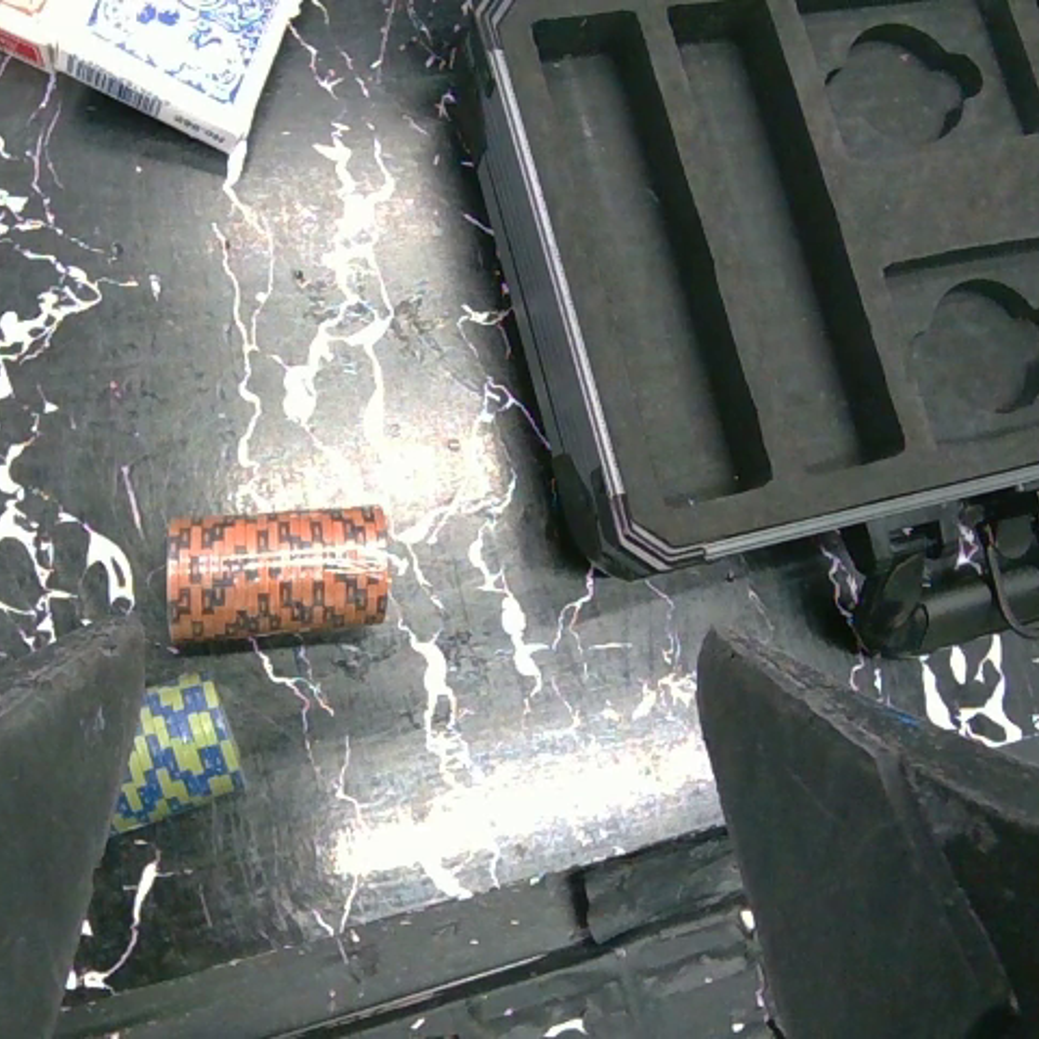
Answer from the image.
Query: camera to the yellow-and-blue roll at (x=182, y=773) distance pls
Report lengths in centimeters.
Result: around 27.2 cm
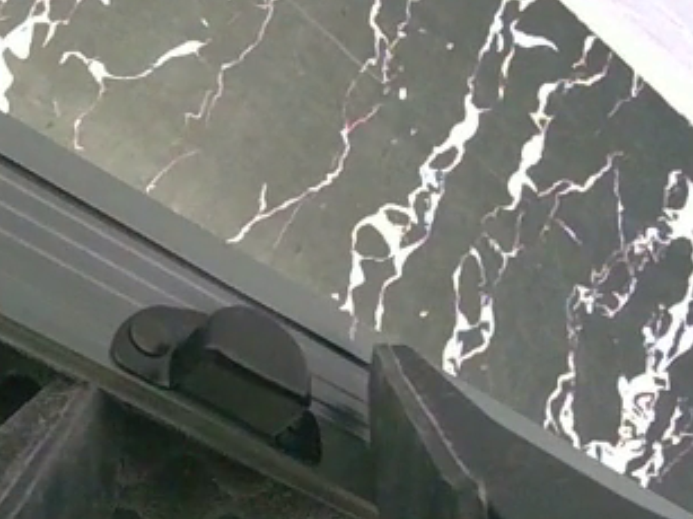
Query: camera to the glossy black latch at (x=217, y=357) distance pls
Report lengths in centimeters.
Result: around 12.9 cm
